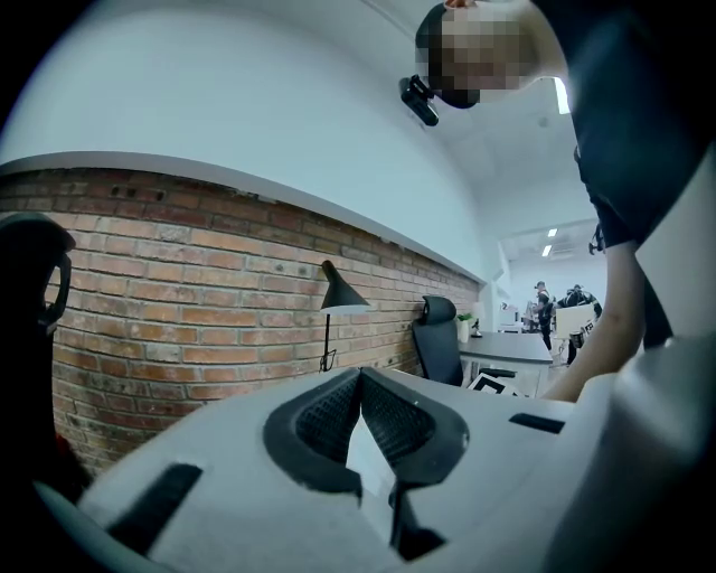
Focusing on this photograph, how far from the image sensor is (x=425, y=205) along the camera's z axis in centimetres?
100.3

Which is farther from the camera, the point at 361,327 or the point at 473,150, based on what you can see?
the point at 473,150

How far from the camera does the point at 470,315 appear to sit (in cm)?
142.2

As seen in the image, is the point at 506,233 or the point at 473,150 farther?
the point at 506,233

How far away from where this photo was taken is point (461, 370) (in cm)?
103.2

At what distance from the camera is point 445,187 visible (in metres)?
1.338

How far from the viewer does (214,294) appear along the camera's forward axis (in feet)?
1.387

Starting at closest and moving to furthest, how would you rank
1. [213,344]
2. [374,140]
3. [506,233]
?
[213,344]
[374,140]
[506,233]

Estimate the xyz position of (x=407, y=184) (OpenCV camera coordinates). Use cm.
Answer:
(29.7, -60.5, 89.1)

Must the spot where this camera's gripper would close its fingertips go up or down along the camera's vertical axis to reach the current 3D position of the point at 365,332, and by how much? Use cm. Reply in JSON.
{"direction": "down", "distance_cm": 16.9}

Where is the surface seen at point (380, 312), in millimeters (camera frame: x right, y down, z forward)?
(120, 138, 857)

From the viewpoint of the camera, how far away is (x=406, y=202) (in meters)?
0.858

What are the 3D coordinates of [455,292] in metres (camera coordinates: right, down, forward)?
(0.989, 0.067, 1.561)

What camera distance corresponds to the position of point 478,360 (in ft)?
3.417

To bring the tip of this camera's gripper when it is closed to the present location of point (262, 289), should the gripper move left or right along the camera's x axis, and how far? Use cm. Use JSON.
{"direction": "left", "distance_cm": 32.5}

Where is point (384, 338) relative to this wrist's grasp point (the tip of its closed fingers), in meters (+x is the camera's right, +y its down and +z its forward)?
(0.132, 0.223, 0.750)

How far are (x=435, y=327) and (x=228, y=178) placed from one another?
1227 millimetres

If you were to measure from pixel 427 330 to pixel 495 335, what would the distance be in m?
1.462

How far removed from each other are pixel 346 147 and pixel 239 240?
582 mm

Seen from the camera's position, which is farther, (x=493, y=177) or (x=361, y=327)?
(x=493, y=177)

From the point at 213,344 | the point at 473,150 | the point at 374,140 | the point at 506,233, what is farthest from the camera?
the point at 506,233

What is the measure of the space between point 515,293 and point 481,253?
3.500 meters

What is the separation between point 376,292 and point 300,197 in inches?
21.76

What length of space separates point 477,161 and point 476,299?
6.514ft

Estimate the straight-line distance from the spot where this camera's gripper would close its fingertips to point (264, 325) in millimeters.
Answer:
518

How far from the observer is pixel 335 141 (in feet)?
1.895

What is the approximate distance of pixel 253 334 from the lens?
19.16 inches
